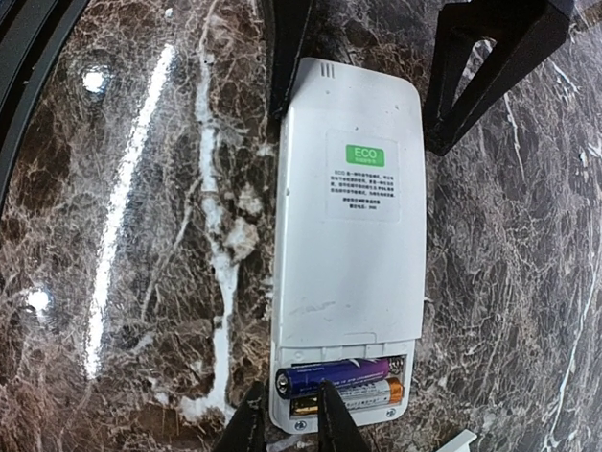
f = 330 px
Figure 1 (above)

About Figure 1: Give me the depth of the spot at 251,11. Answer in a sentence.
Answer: The range from the camera to the spot at 251,11 is 4.9 in.
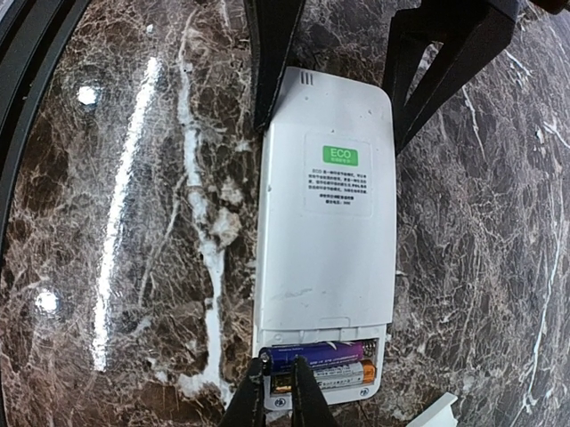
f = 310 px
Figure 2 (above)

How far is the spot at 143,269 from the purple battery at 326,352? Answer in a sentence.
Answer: A straight line from the spot at 143,269 to the purple battery at 326,352 would be 3.0 in long.
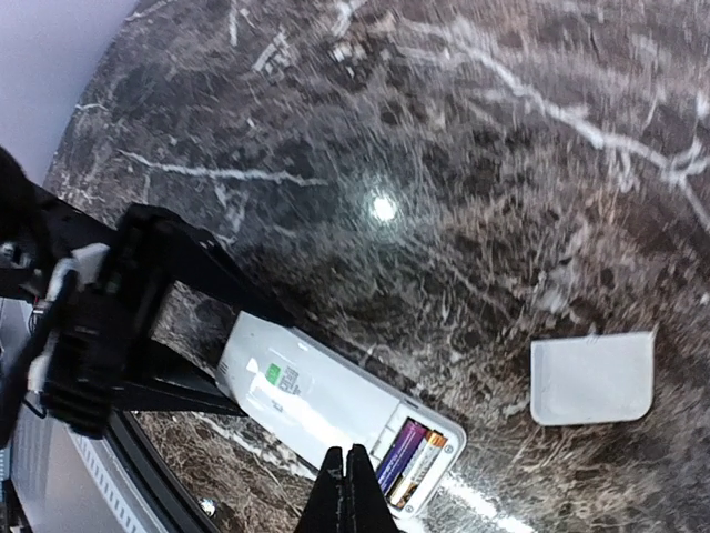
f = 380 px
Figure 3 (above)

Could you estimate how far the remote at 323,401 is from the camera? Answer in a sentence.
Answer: In this image, the depth of the remote at 323,401 is roughly 7.0 in.
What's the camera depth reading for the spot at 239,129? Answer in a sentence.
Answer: The distance from the camera to the spot at 239,129 is 10.3 in.
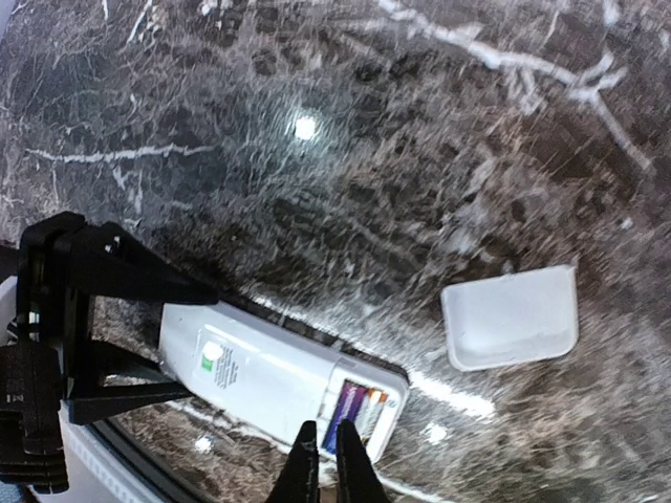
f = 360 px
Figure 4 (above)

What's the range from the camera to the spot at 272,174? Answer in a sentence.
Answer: Relative to the camera, the spot at 272,174 sits at a depth of 6.9 in.
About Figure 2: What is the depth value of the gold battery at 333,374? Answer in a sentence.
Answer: Relative to the camera, the gold battery at 333,374 sits at a depth of 4.1 in.
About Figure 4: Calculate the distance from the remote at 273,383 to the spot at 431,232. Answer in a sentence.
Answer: The distance of the remote at 273,383 from the spot at 431,232 is about 4.0 in.
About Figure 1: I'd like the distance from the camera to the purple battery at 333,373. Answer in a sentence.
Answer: The picture puts the purple battery at 333,373 at a depth of 4.0 in.
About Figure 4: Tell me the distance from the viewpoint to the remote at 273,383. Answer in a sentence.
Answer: The remote at 273,383 is at a depth of 6.5 in.
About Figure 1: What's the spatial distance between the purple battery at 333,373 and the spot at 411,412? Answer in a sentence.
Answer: From the purple battery at 333,373 to the spot at 411,412 it is 2.3 in.
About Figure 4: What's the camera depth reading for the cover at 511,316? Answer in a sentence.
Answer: The estimated depth of the cover at 511,316 from the camera is 5.3 in.
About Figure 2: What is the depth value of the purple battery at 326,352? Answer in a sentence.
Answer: The distance from the camera to the purple battery at 326,352 is 4.1 in.
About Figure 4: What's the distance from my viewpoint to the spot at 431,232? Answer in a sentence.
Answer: The camera depth at the spot at 431,232 is 5.9 in.
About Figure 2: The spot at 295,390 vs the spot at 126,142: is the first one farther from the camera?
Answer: no
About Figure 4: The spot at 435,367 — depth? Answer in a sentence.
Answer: The depth of the spot at 435,367 is 6.1 in.
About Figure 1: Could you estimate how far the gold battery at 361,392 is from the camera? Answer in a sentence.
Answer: The gold battery at 361,392 has a depth from the camera of 4.2 in.
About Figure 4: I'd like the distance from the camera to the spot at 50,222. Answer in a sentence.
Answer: The spot at 50,222 sits 5.6 in from the camera.
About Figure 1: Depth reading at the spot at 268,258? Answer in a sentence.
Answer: The distance from the camera to the spot at 268,258 is 4.6 in.
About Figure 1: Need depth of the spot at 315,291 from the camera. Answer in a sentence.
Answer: From where the picture was taken, the spot at 315,291 is about 4.0 in away.
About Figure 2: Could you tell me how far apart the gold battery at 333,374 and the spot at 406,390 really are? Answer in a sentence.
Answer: The gold battery at 333,374 and the spot at 406,390 are 2.2 in apart.
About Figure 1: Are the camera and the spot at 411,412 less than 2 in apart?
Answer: no
